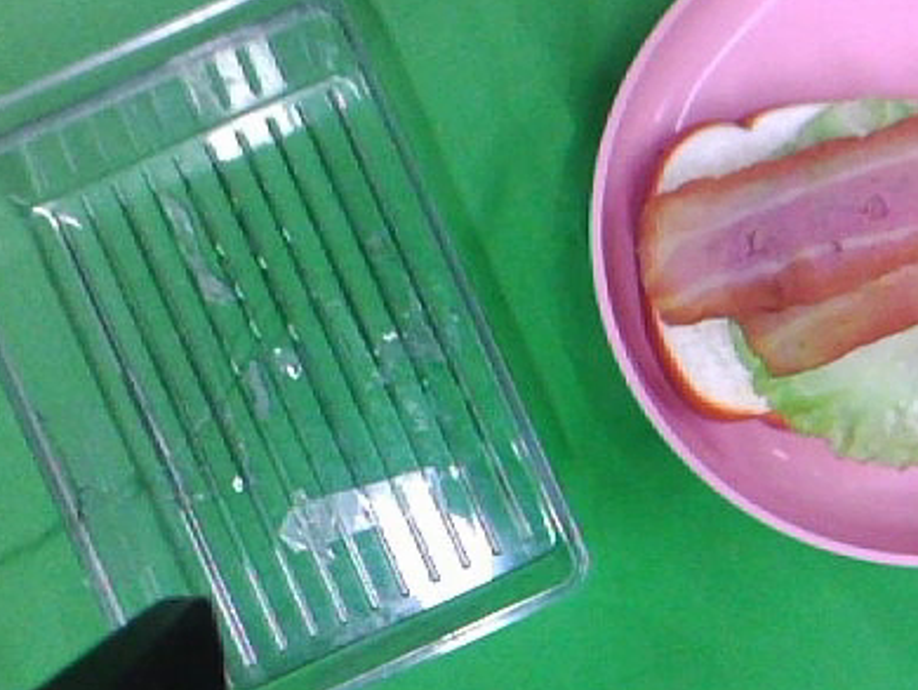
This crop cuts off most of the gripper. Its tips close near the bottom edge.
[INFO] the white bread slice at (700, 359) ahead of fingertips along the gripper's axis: 9.4 inches
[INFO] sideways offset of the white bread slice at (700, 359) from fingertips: right: 1.6 inches
